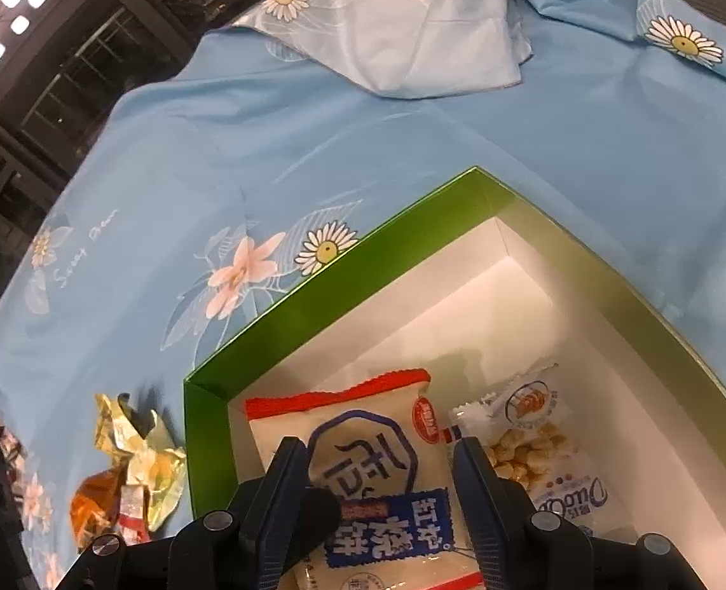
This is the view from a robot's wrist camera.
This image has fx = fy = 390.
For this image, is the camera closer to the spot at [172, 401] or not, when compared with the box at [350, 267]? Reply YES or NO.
NO

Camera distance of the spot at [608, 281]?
approximately 11.9 centimeters

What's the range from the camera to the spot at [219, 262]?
approximately 40.8 centimeters

